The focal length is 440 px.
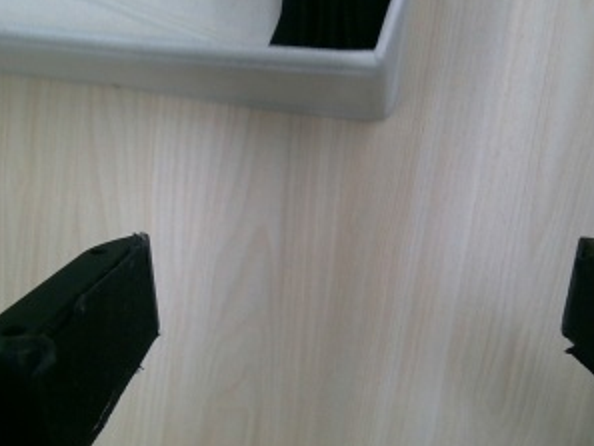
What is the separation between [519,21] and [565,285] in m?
0.164

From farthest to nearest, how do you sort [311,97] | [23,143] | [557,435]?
[23,143], [557,435], [311,97]

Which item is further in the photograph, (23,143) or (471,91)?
(23,143)

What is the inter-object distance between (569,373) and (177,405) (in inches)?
10.38

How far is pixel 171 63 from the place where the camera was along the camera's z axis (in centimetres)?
21.8

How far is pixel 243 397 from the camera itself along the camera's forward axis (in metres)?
0.302

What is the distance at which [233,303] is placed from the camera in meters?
0.300

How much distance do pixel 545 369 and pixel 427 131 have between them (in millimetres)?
168

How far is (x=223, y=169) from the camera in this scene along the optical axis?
0.297 meters

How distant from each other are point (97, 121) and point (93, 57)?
0.304 feet

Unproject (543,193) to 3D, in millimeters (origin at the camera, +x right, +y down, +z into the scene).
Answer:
(151, -19, 258)

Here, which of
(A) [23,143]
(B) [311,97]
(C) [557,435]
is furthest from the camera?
(A) [23,143]

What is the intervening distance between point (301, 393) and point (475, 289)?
13.5cm

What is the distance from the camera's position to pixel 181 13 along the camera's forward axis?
293 millimetres

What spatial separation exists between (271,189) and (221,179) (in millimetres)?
35

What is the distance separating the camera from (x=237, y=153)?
29.5 cm

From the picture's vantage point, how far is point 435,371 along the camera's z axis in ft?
0.905

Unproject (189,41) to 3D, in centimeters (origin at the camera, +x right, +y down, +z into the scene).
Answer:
(-7.1, -12.1, 29.3)

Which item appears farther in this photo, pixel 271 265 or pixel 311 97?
pixel 271 265

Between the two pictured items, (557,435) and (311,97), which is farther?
(557,435)

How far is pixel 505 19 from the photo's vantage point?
0.258 m

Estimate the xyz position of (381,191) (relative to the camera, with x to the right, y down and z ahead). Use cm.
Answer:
(5.4, -2.1, 27.7)

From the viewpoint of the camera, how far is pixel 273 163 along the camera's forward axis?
0.952 feet
